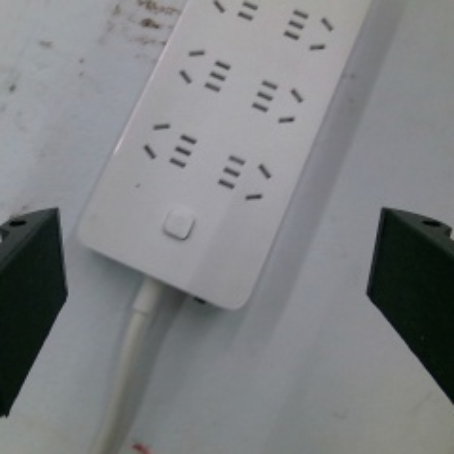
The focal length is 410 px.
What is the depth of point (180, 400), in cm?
20.7
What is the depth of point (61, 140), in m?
0.226
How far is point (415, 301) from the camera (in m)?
0.092
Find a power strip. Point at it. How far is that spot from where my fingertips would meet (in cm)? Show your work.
Where the fingertips would meet: at (216, 254), depth ≈ 11.4 cm
Power strip: at (188, 203), depth ≈ 19.2 cm
Ahead = object depth − fingertip depth = 19.2 − 11.4 = 7.8 cm
Right of the fingertips ≈ -0.7 cm
Down from the fingertips ≈ -1.9 cm
Distance = √(ahead² + right² + down²) = √(7.8² + (-0.7)² + (-1.9)²) = 8.1 cm
